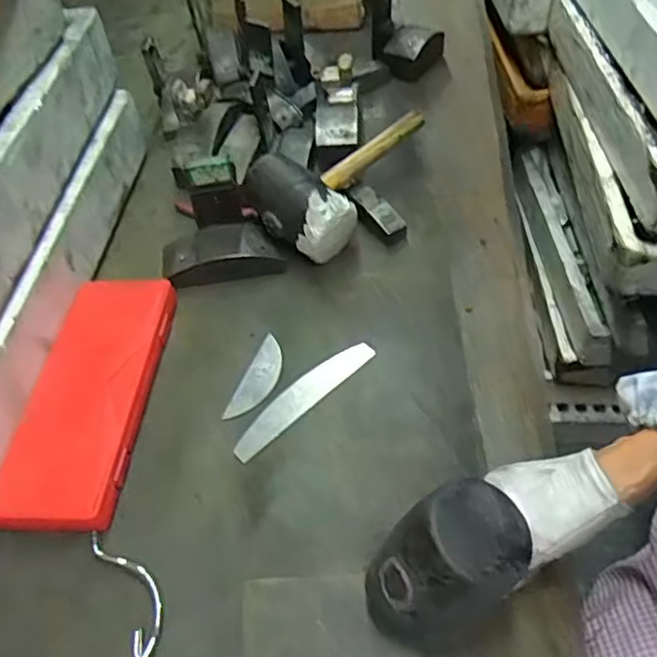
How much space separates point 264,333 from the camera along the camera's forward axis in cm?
62.7

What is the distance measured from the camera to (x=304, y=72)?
0.941 m

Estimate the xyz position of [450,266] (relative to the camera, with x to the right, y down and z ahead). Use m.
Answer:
(0.129, -0.066, 0.667)

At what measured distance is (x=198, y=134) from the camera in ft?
2.568

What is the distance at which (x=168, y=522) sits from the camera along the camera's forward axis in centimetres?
49.8

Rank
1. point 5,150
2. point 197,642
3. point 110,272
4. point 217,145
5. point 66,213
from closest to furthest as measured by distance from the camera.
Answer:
1. point 197,642
2. point 5,150
3. point 66,213
4. point 110,272
5. point 217,145

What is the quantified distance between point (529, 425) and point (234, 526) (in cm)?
25.5

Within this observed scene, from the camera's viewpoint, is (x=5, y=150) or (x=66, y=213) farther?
(x=66, y=213)

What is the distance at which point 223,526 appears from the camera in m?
0.498

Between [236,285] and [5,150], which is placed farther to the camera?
[236,285]

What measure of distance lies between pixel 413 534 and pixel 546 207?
104.4 cm

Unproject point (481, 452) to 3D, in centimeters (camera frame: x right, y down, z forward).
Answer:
(12.6, 10.2, 52.3)

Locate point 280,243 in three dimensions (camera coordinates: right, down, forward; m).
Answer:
(-0.052, -0.091, 0.678)

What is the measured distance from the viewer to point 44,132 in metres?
0.608

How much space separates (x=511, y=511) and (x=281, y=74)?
73.7 centimetres

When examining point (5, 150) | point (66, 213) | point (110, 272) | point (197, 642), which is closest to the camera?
point (197, 642)

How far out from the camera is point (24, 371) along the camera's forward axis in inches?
21.47

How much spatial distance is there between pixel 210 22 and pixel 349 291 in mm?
609

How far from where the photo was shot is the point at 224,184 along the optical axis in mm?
648

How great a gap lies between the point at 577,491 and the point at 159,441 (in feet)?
1.104

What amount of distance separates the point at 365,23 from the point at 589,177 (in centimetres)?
44.8

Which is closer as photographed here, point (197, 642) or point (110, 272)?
point (197, 642)

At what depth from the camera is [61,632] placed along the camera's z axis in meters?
0.459
